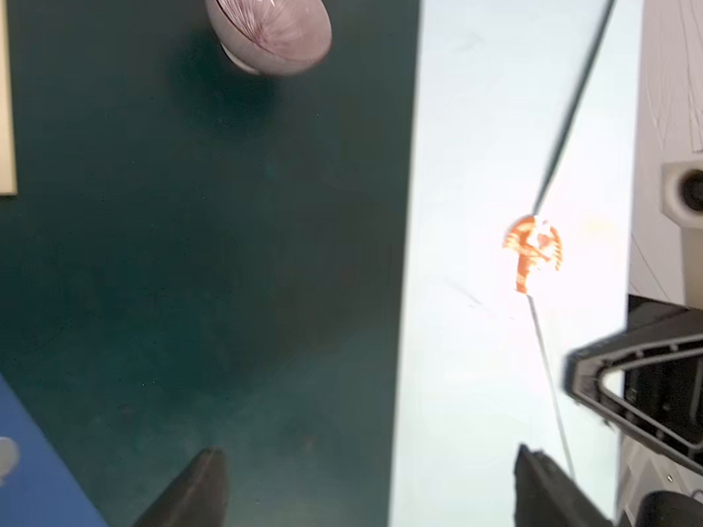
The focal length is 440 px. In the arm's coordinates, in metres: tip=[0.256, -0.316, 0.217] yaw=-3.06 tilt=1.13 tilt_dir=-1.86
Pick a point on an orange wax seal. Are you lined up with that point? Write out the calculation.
Orange wax seal: at (533, 251)
Where the gripper would land if it went straight down: (139, 495)
Offset right in the image ≈ 0.070 m
Offset up in the image ≈ 0.072 m
Image right, in the arm's axes = (cos(yaw), sin(yaw)) = (cos(-3.06), sin(-3.06)) = (-0.997, -0.082)
Image up, in the arm's axes = (-sin(yaw), cos(yaw)) = (0.082, -0.997)
Move = offset right * image right + offset up * image up = 0.070 * (-0.997, -0.082) + 0.072 * (0.082, -0.997) = (-0.064, -0.078) m
Target = tip + move = (0.256, -0.316) + (-0.064, -0.078) = (0.192, -0.394) m
Length of the move = sqrt((-0.064)^2 + (-0.078)^2) = 0.101 m
Lined up (within 0.02 m)? 0.101 >= 0.02, so no
